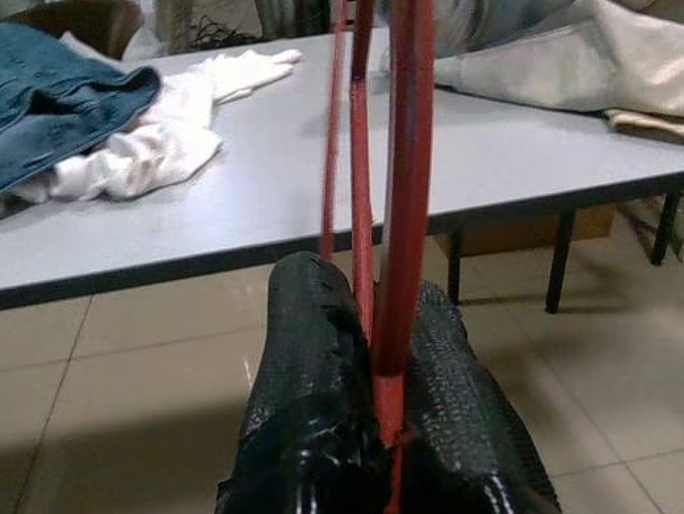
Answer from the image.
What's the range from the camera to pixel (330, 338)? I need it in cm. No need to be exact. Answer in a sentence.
The distance from the camera to pixel (330, 338) is 7 centimeters.
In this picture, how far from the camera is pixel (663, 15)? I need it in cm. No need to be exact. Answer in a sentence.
The z-distance from the camera to pixel (663, 15) is 50 centimeters.
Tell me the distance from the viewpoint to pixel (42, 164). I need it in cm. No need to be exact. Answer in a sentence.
Pixel (42, 164) has a depth from the camera of 40 centimeters.
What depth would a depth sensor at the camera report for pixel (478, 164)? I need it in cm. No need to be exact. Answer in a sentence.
Pixel (478, 164) appears at a camera distance of 41 centimeters.
